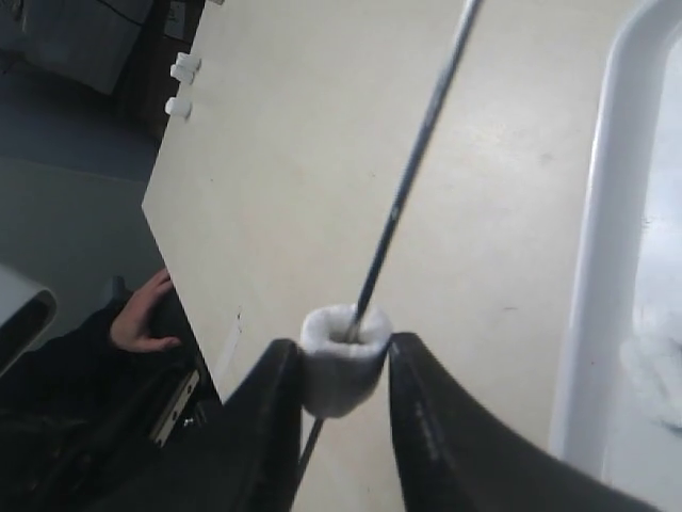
farther of pixel (475,156) and pixel (650,314): pixel (475,156)
relative depth pixel (532,24) wrt pixel (321,329): 5.5 in
pixel (649,432) z distance from camera: 7.2 in
pixel (636,51) depth value: 8.0 in
